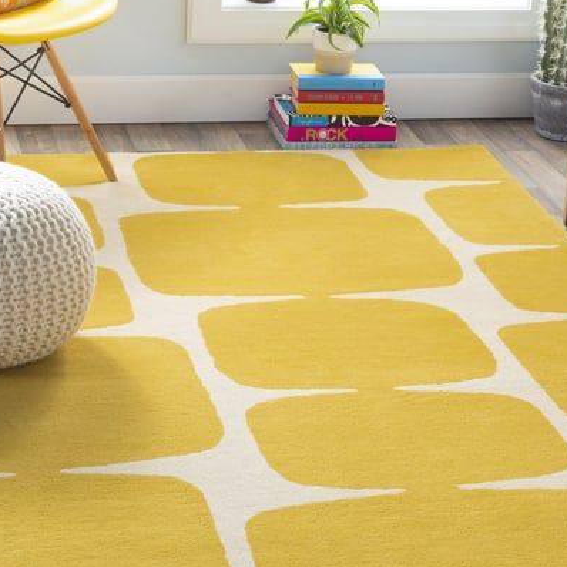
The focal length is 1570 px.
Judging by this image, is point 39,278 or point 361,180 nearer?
point 39,278

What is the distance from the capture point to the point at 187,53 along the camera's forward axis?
458 cm

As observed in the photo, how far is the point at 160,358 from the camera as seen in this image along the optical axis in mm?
3105

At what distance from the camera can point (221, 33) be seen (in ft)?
14.9

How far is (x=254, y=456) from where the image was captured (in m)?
2.75

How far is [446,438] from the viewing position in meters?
2.84

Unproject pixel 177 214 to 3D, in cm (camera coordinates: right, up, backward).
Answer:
(-26, 17, -385)

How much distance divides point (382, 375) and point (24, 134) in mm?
1752

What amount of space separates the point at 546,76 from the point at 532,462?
2.06 m

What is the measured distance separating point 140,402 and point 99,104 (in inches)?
71.0

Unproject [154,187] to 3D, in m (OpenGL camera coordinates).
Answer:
(-0.33, 0.25, -4.03)

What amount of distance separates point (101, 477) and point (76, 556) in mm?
240

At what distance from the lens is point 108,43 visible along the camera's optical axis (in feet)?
14.8

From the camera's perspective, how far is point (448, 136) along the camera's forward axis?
4.62 m

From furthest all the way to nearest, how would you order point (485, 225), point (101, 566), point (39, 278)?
point (485, 225) > point (39, 278) > point (101, 566)

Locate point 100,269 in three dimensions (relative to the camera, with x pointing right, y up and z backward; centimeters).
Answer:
(-41, 3, -351)

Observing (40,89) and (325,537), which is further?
(40,89)

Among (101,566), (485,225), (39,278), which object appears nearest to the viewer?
(101,566)

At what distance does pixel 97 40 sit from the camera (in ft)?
14.8

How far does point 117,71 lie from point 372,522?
2309mm

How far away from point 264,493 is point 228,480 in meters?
0.07

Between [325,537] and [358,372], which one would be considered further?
[358,372]

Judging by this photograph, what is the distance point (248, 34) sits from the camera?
4.56m
